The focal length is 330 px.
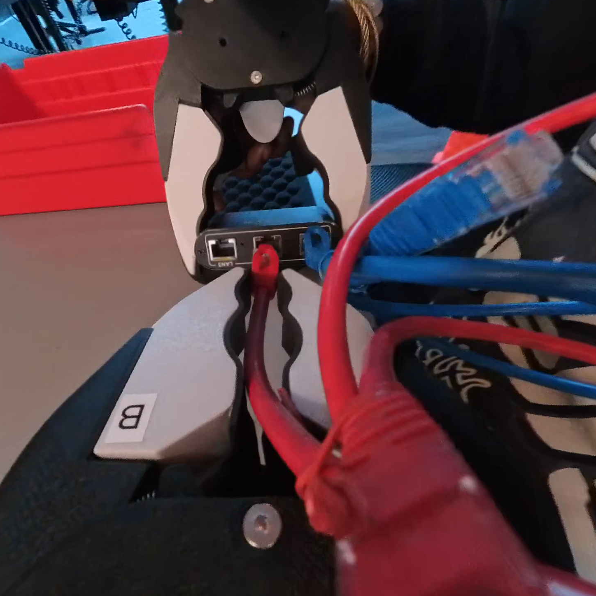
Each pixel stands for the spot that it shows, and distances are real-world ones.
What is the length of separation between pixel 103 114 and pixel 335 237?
236mm

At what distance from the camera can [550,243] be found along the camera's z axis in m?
0.182

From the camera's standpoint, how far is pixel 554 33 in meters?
0.242

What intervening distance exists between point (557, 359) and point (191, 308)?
0.590ft

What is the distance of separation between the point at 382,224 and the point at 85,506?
0.105 m

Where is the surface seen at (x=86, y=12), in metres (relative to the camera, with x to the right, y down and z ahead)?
(-2.878, -3.851, 4.194)

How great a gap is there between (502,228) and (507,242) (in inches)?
1.84

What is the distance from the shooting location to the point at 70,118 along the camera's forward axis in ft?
0.866

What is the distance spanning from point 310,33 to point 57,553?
0.664 ft

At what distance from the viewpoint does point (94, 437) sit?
62 millimetres

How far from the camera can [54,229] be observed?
338 mm

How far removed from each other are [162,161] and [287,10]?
0.094 metres

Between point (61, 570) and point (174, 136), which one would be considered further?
point (174, 136)

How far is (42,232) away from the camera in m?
0.335

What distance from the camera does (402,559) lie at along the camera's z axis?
0.156ft

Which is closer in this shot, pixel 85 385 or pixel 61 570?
pixel 61 570

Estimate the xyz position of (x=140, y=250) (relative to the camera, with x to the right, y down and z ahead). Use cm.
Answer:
(-15.2, -4.5, 30.3)

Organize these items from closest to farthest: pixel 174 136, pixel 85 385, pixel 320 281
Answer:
pixel 85 385 → pixel 174 136 → pixel 320 281

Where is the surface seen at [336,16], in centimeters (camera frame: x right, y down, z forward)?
(1.7, -13.5, 16.1)

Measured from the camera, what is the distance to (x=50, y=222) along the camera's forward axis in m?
0.347

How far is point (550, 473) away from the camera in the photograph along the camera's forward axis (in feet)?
0.553

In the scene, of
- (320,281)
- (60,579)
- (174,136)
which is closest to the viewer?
(60,579)
